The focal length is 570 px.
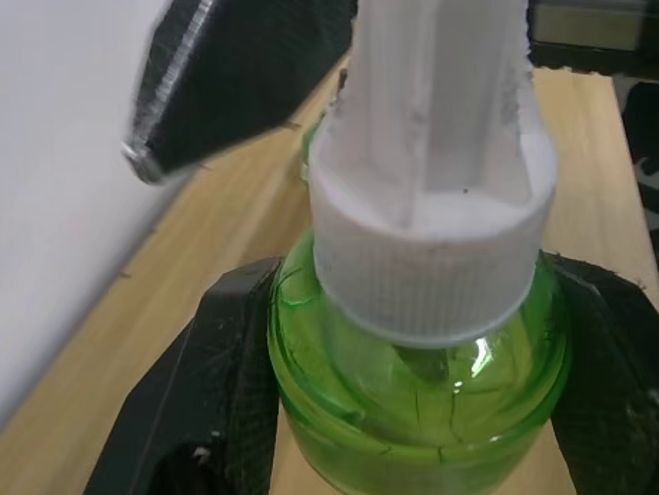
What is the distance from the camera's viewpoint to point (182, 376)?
2.55 inches

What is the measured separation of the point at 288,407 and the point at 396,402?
0.015 meters

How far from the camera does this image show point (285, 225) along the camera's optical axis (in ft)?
1.092

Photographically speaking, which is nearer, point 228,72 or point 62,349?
point 228,72

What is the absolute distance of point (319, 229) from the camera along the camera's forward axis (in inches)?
2.47

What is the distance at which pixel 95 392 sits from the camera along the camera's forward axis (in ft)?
0.818

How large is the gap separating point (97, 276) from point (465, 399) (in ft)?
0.885

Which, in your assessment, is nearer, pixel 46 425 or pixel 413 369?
pixel 413 369

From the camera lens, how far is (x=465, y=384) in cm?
6.7

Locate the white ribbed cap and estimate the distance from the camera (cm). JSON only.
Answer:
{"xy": [441, 125], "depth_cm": 5.1}

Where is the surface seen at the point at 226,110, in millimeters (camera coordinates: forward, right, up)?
(70, -13, 17)

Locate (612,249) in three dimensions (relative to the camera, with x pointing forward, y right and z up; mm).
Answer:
(338, 173, -1)

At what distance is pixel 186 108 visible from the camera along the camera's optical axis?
6.5 centimetres

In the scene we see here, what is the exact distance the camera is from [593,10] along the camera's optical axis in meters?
0.099

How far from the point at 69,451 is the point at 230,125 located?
8.13 inches

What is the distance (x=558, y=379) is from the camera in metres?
0.070
